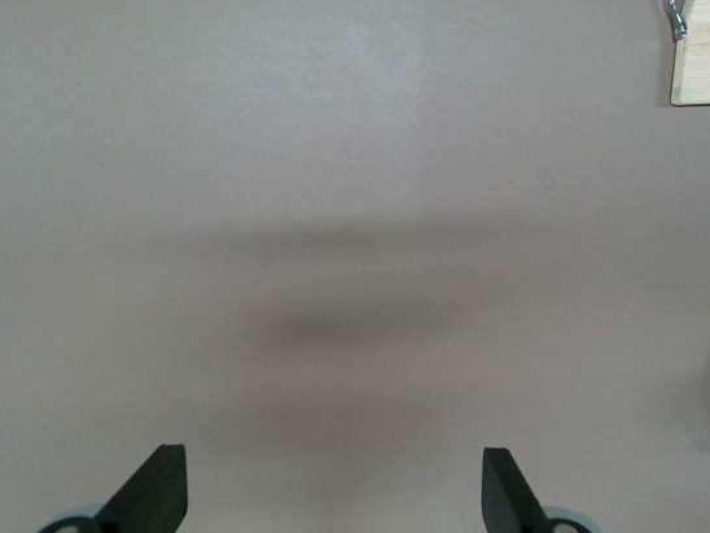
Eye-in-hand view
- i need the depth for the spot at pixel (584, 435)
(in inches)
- 23.0 in
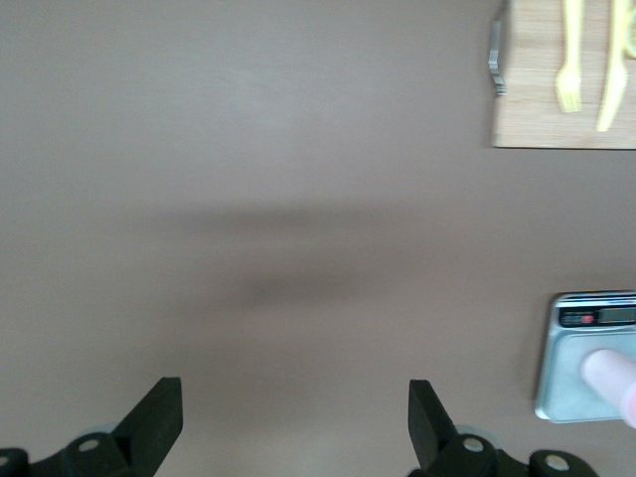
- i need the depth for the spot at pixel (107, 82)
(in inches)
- 16.6 in
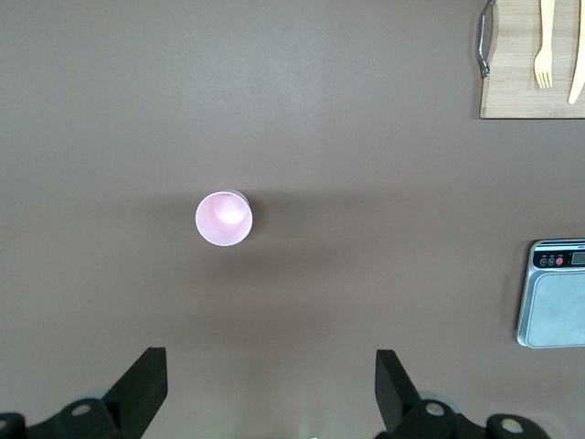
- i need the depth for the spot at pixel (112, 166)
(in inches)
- 20.9 in
